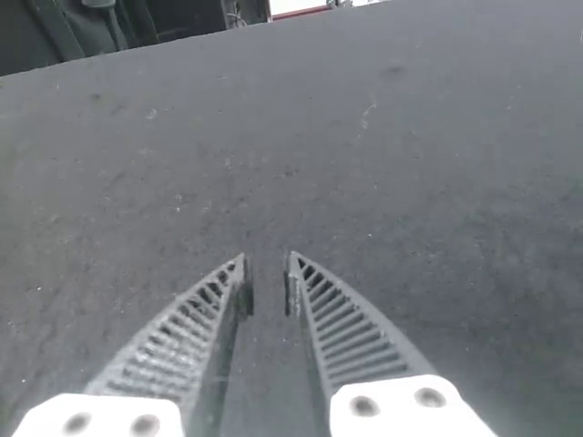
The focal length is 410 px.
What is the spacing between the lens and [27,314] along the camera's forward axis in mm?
239

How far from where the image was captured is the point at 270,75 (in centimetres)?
35.1

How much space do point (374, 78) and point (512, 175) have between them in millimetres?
131

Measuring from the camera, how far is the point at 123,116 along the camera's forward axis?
34.0 cm

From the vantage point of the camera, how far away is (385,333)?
0.104 metres

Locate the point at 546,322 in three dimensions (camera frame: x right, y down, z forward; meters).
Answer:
(0.129, 0.054, 0.204)

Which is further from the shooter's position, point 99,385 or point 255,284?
point 255,284

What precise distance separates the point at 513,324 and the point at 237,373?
13.9 centimetres

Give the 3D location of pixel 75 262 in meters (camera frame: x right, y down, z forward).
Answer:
(-0.130, 0.030, 0.257)

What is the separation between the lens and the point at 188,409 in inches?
3.14

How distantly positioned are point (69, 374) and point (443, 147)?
26.2 centimetres

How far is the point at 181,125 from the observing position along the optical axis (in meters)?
0.325

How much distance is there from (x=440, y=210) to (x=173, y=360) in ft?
0.654

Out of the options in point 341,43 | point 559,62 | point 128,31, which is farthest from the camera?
point 128,31

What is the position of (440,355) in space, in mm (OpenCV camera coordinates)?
(75, 68, 200)

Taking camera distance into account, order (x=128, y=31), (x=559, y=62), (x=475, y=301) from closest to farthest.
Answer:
(x=475, y=301)
(x=559, y=62)
(x=128, y=31)

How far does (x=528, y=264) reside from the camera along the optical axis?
223mm

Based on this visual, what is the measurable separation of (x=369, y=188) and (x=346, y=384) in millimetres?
187

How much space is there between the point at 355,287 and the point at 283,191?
0.268ft

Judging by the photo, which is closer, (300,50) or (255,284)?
(255,284)

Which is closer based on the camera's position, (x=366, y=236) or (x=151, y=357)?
(x=151, y=357)

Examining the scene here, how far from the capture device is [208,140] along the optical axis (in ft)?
1.017

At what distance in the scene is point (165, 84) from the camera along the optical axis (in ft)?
1.185
